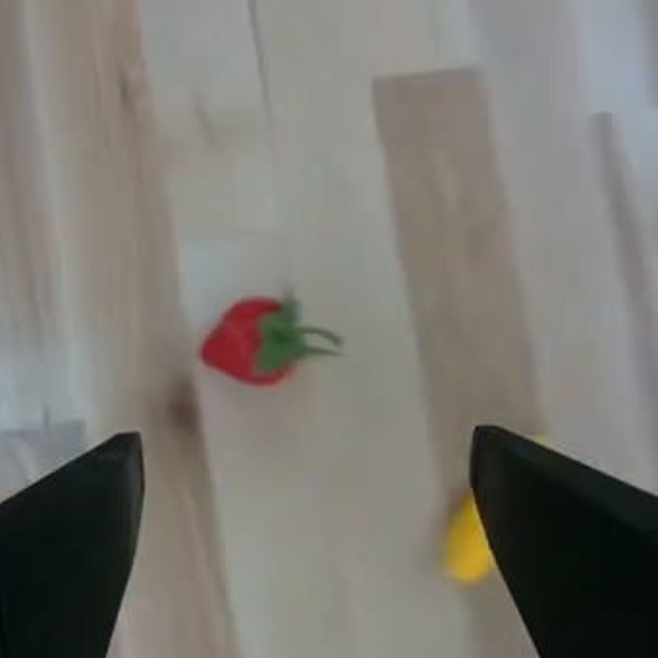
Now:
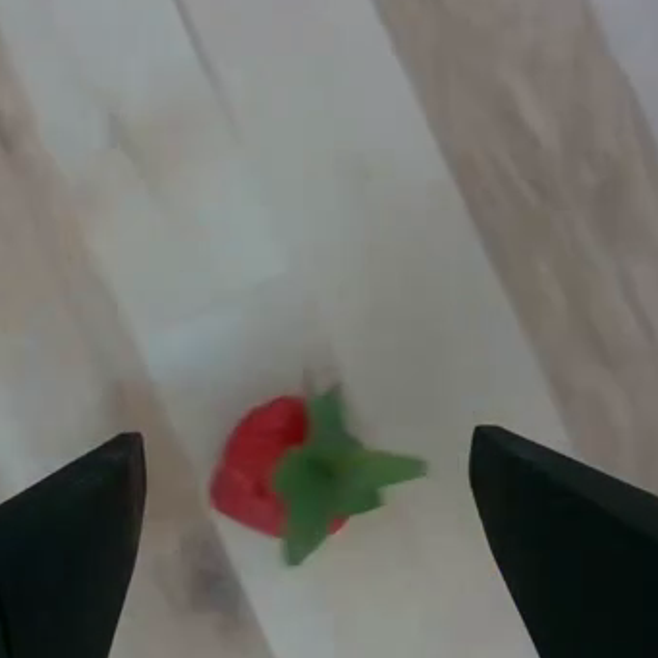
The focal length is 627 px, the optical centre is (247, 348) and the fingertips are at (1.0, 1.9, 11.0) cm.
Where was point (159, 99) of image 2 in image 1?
[230, 101]
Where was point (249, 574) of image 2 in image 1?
[210, 408]
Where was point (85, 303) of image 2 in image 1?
[150, 213]
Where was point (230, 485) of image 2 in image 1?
[214, 347]
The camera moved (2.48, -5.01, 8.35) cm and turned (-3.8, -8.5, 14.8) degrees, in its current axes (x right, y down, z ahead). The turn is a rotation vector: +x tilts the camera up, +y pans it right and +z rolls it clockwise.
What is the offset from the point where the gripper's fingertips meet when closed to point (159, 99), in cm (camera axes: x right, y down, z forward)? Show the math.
In image 1: (230, 101)
Lens distortion: small
With the camera's turn undone = (230, 101) rotated by (3.8, 8.5, -14.8) degrees = (253, 53)
Disparity in x = 253 − 159 = 94 px
Pixels from centre = 253 − 247 = 6 px
Depth = (focal length × move right − pixels from centre × move ahead) ÷ disparity = (627 × 2.48 − 6 × 8.35) ÷ 94 = (1554.96 − 50.1) ÷ 94 = 1504.86 ÷ 94 = 16.0 cm
Right of the camera = (x − centre x) × depth ÷ focal length = (159 − 247) × 16.0 ÷ 627 = -2.2 cm
Down from the camera = (y − centre y) × depth ÷ focal length = (99 − 348) × 16.0 ÷ 627 = -6.4 cm
From the fingertips = (right, down, depth) − fingertips = (-2.2, -6.4, 16.0) − (1.0, 1.9, 11.0) = (-3.2, -8.3, 5.0) cm
Would the fingertips close on that exact spot? no
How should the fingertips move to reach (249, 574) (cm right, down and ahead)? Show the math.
In image 1: (210, 408)
Lens distortion: small
With the camera's turn undone = (210, 408) rotated by (3.8, 8.5, -14.8) degrees = (313, 362)
Disparity in y = 362 − 574 = -212 px
Pixels from centre = 362 − 348 = 14 px
Depth = (focal length × move down − pixels from centre × move ahead) ÷ disparity = (627 × (-5.01) − 14 × 8.35) ÷ (-212) = (-3141.27 − 116.9) ÷ (-212) = -3258.17 ÷ (-212) = 15.4 cm
Right of the camera = (x − centre x) × depth ÷ focal length = (249 − 247) × 15.4 ÷ 627 = 0.0 cm
Down from the camera = (y − centre y) × depth ÷ focal length = (574 − 348) × 15.4 ÷ 627 = 5.6 cm
From the fingertips = (right, down, depth) − fingertips = (0.0, 5.6, 15.4) − (1.0, 1.9, 11.0) = (-1.0, 3.7, 4.4) cm
Would the fingertips close on that exact spot? no
